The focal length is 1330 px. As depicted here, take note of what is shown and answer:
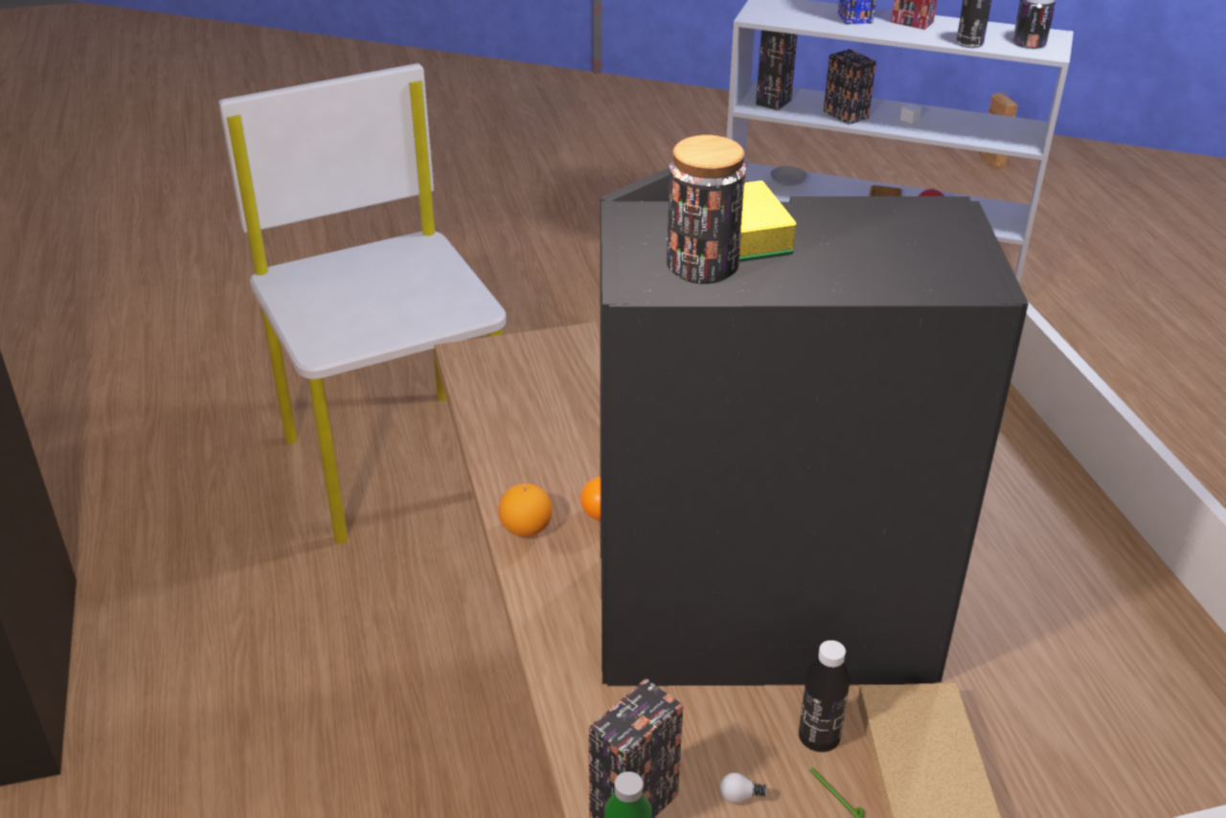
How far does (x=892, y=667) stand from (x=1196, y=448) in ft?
5.686

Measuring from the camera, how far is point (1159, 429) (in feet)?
10.395

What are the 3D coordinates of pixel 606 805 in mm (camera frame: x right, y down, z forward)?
(-7, 435, 1456)

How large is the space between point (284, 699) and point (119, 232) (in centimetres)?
194.8

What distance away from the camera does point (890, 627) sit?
66.04 inches

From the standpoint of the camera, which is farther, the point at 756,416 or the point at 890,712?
the point at 890,712

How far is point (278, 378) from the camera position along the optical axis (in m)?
2.990

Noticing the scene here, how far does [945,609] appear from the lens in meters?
1.659

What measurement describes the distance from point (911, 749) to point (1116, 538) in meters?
0.566

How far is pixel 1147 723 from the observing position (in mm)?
1693

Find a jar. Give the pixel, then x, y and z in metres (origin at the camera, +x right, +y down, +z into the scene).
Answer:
[705,209], at (0.095, -0.205, 1.358)

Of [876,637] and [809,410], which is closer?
[809,410]

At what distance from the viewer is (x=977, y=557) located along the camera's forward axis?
1936 millimetres

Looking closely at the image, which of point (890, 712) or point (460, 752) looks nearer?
point (890, 712)

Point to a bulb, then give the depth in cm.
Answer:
(740, 787), 157.4 cm

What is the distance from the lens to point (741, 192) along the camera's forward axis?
1369mm

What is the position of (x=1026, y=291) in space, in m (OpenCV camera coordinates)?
(1.142, -0.324, 3.661)

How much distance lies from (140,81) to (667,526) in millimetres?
3872

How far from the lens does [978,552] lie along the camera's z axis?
194.6cm
